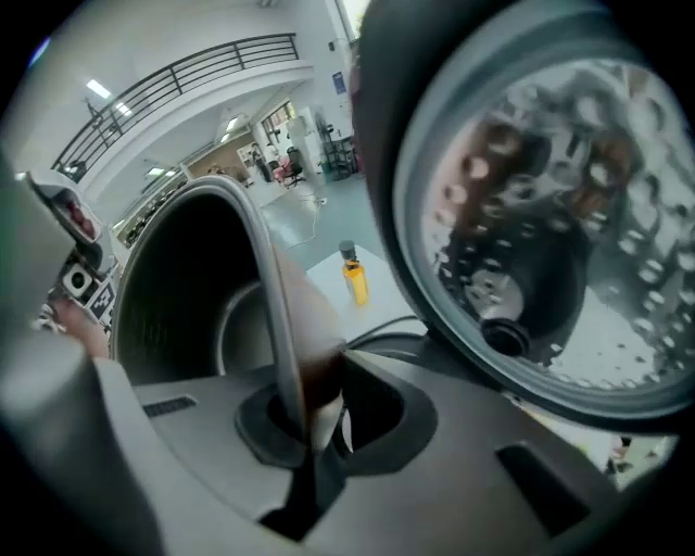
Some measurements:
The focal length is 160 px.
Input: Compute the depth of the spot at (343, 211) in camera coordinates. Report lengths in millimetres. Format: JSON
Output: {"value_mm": 2283}
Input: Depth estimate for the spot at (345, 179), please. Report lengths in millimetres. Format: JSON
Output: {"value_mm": 3209}
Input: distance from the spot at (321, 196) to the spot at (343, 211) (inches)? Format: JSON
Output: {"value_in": 37.5}
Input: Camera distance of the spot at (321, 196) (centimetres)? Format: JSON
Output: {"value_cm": 292.6}
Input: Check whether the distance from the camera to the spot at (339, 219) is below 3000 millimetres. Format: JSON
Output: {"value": true}
